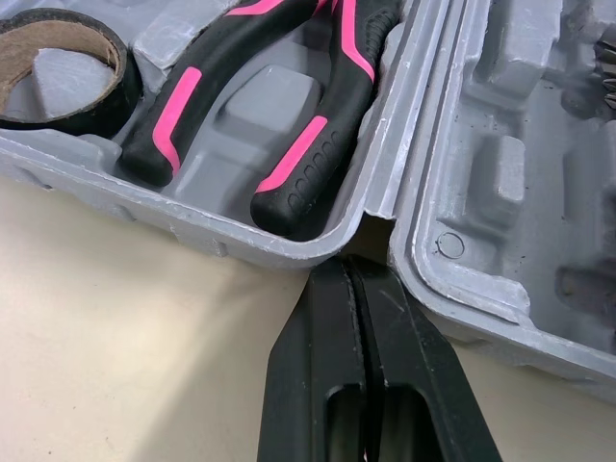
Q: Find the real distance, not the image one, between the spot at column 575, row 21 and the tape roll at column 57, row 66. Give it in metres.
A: 0.174
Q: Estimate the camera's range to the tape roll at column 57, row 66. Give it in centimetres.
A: 10.4
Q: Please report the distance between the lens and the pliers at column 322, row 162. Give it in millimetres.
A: 92
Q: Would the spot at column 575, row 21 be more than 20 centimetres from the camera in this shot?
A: No
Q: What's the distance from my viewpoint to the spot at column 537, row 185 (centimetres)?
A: 11.1
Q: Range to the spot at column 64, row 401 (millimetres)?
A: 86
